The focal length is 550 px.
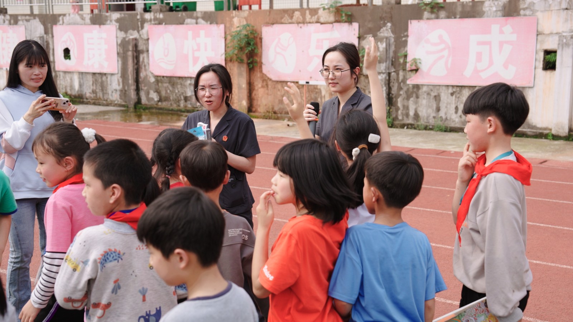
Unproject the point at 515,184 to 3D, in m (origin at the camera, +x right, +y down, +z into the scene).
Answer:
(0.88, 0.09, 2.09)

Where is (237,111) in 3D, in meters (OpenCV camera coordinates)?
(-0.30, -0.30, 3.28)

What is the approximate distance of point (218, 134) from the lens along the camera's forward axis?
126 inches

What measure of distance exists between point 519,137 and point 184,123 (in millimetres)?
7912

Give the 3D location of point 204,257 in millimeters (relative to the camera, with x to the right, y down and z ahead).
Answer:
(-230, 269, 1528)

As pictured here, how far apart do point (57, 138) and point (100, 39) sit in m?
12.8

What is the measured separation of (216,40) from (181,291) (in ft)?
35.9

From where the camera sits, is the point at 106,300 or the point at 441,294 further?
the point at 441,294

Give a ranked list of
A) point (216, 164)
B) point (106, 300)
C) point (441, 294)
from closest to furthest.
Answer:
1. point (106, 300)
2. point (216, 164)
3. point (441, 294)

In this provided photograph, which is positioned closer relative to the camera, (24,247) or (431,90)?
(24,247)

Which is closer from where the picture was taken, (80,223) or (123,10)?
(80,223)

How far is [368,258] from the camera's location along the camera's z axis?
1.90 m

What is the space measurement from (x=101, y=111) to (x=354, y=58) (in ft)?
38.5

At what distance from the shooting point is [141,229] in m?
1.55

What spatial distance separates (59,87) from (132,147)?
1461 centimetres

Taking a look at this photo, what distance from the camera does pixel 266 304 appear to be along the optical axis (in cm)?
247

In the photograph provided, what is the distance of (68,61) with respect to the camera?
14906 mm

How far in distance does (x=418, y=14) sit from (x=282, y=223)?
6.48 m

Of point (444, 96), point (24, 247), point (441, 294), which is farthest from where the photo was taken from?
point (444, 96)

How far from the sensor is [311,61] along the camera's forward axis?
37.0 feet

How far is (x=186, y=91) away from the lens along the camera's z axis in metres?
13.2

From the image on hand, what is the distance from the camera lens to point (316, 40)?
11203mm

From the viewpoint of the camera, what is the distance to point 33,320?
207 cm
